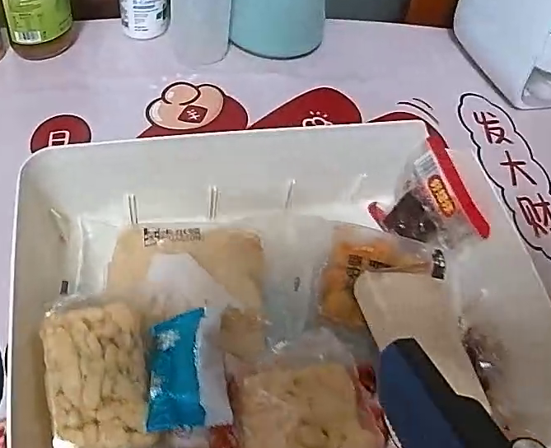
Input: Depth to pixel x=12, y=360, please.
Output: 213 mm
Input: Depth to pixel x=516, y=243, please.
Output: 309 mm
Input: Depth to pixel x=219, y=18, please.
Output: 469 mm
